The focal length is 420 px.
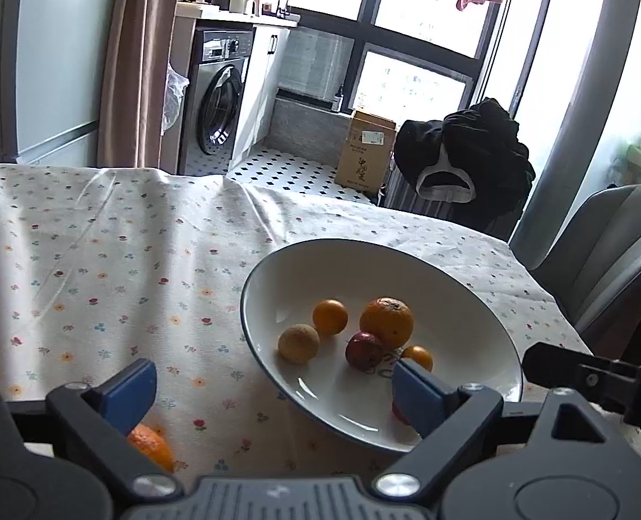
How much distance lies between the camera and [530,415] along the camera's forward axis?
85 millimetres

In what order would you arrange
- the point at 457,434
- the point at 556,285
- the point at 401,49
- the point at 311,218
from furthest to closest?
the point at 401,49
the point at 556,285
the point at 311,218
the point at 457,434

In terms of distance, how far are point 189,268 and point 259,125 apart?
94.91 inches

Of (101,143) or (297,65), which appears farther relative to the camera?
(297,65)

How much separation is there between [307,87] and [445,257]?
8.473 feet

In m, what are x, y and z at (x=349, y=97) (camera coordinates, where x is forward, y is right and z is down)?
(2.687, 0.217, -1.106)

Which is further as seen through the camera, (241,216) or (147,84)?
(147,84)

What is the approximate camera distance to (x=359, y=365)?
0.274 meters

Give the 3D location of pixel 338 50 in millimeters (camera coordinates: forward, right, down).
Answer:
(2576, 148, -1417)

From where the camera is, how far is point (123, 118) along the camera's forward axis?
1.051m

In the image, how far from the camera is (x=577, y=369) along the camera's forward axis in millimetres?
149

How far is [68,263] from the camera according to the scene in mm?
290

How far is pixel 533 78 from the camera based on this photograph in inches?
62.96

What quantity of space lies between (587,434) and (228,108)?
6.698 ft

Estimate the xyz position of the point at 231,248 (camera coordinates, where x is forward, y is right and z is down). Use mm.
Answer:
(371, -81, -11)

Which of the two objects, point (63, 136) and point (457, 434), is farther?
point (63, 136)

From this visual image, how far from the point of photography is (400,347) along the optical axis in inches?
12.27

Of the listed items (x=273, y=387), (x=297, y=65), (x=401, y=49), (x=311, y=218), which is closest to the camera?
(x=273, y=387)

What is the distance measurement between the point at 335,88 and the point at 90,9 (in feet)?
6.957

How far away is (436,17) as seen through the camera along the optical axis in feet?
7.575

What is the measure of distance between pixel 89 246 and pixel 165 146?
1296 millimetres

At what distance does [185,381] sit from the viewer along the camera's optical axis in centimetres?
23.7

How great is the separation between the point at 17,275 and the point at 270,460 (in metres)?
0.224
